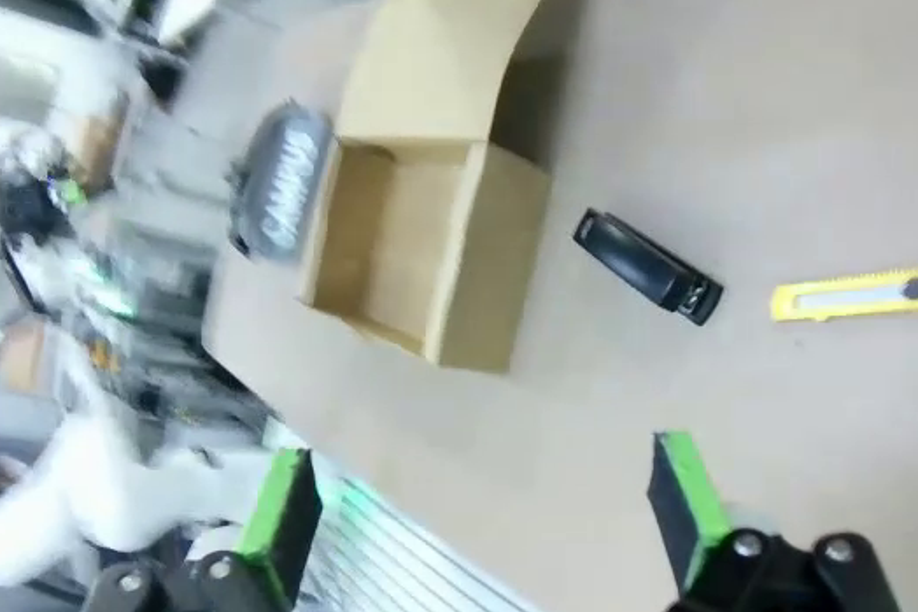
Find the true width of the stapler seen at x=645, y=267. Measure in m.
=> My estimate is 0.032 m.
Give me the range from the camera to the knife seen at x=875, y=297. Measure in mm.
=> It's 327 mm away.
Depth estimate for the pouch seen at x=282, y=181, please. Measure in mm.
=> Depth: 855 mm.
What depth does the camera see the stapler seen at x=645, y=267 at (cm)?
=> The camera is 40.9 cm from the stapler seen at x=645, y=267.
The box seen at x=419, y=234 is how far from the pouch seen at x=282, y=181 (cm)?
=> It comes to 28.6 cm.
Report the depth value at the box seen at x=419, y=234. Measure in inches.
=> Roughly 26.5 in from the viewpoint.
